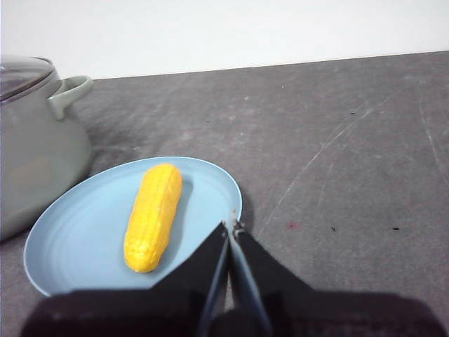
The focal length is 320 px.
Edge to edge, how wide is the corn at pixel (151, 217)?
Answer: 38 mm
